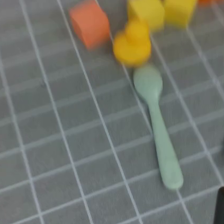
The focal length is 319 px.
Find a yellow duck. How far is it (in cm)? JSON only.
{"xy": [132, 44], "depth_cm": 40.4}
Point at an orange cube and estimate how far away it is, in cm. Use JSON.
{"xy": [89, 22], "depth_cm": 40.5}
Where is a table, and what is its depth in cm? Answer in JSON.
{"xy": [26, 157], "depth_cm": 38.3}
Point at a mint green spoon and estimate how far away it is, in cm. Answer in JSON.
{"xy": [158, 128], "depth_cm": 38.4}
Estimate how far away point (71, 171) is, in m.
0.374
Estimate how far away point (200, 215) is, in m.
0.350
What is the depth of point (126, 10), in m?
0.455
